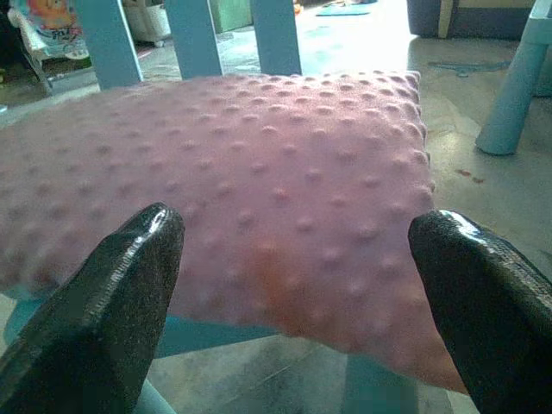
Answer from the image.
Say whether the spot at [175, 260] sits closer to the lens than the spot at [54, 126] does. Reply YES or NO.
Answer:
YES
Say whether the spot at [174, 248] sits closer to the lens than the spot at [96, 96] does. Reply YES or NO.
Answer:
YES
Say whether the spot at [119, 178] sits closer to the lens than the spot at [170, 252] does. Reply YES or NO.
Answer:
NO
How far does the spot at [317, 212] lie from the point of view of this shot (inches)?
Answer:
7.3 in
